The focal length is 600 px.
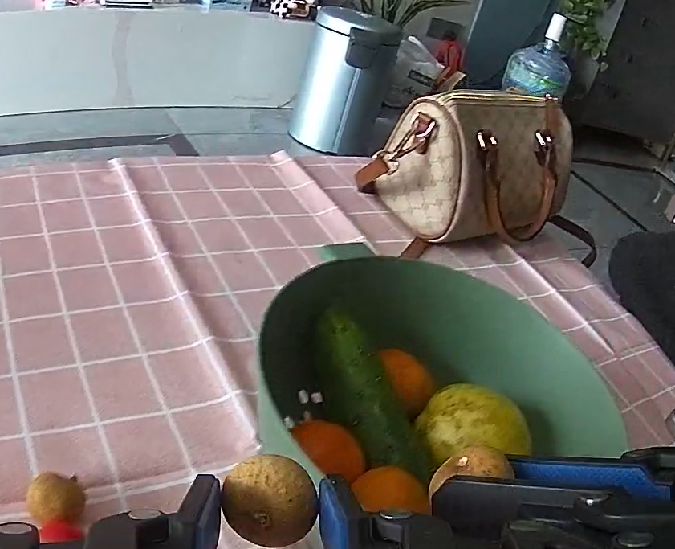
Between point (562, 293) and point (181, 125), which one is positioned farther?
point (181, 125)

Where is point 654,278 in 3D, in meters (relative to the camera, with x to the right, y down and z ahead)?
(0.312, -0.004, 0.531)

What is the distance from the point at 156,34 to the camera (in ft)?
5.00

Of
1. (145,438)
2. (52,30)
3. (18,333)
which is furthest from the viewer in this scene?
(52,30)

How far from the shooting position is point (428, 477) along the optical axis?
269 mm

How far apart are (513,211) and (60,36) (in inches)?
52.54

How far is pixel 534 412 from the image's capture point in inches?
13.19

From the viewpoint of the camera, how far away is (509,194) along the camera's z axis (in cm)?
54.3

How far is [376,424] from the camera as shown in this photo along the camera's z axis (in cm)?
27.7

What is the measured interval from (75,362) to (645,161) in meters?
3.50

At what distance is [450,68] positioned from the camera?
2233mm

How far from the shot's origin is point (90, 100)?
152.6 cm

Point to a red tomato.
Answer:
[59, 532]

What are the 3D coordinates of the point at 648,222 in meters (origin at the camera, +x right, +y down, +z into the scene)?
(1.265, -0.241, 2.203)

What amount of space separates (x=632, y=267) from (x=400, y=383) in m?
0.36

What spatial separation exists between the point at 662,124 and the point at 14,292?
3559mm

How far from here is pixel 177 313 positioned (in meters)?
0.37

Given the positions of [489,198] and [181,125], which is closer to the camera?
[489,198]
